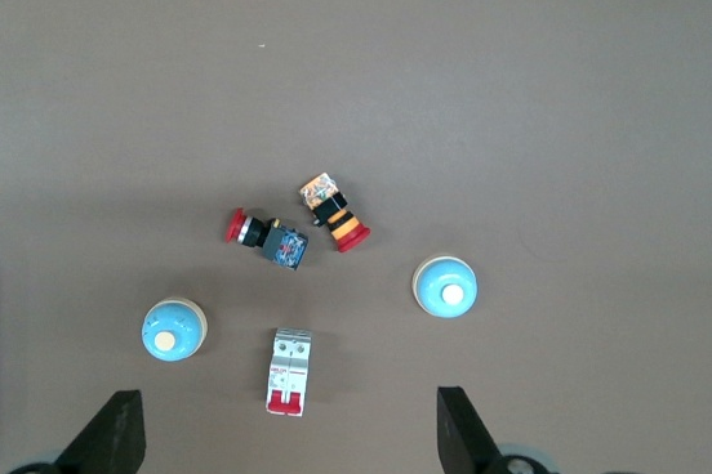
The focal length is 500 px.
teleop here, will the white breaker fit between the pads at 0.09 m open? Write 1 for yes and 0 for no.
1
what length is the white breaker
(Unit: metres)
0.079 m
